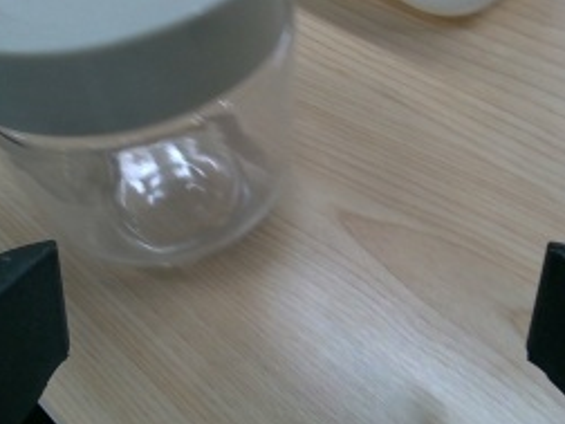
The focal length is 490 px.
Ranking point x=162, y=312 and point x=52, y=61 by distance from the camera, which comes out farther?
point x=162, y=312

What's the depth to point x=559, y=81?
That's 193 mm.

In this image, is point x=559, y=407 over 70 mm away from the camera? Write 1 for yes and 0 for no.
1

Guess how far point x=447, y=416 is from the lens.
About 126 mm.

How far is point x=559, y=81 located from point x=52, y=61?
About 186 mm, straight-line.

